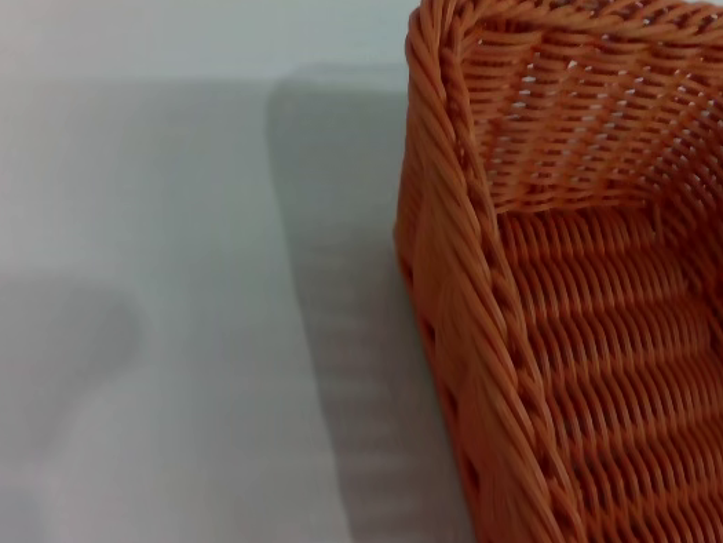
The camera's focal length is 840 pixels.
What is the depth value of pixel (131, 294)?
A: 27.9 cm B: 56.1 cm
A

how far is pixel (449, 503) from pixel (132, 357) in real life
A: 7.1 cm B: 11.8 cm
B

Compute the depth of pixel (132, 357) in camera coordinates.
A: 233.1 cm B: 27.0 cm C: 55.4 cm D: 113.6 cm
B

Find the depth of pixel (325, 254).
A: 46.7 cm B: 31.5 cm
B

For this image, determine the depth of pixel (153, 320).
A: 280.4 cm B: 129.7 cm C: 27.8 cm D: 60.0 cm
C

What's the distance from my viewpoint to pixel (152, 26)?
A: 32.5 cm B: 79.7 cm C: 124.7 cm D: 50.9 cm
A

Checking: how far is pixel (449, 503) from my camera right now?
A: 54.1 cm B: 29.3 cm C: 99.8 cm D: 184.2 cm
B

